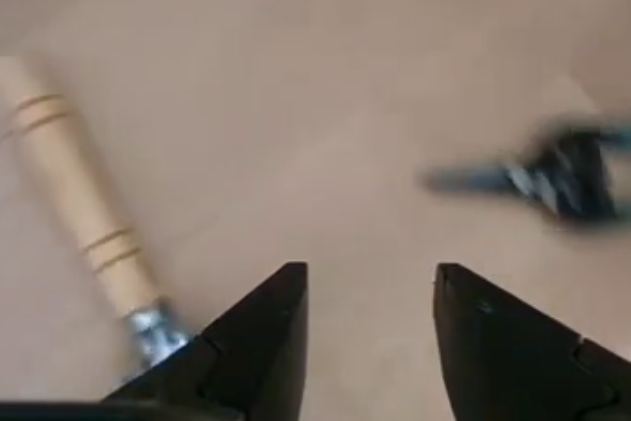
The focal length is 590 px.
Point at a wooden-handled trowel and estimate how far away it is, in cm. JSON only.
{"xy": [75, 189], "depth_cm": 19.5}
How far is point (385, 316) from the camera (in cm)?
21.6
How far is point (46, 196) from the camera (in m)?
0.197
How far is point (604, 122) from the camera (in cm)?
25.9
